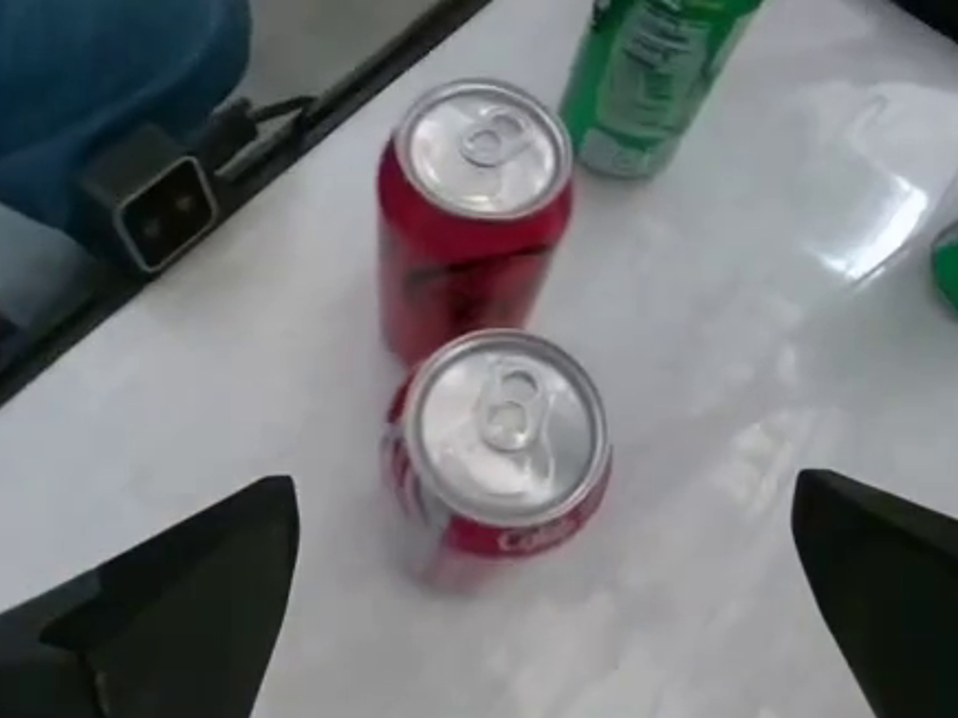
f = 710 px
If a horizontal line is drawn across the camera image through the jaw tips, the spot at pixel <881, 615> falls below it.
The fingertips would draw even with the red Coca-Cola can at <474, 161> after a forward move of 12.6 centimeters.
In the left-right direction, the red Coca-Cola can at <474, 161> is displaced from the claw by 1.2 centimeters to the left.
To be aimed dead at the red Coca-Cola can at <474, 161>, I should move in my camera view up.
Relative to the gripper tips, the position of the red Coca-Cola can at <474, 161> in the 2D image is higher.
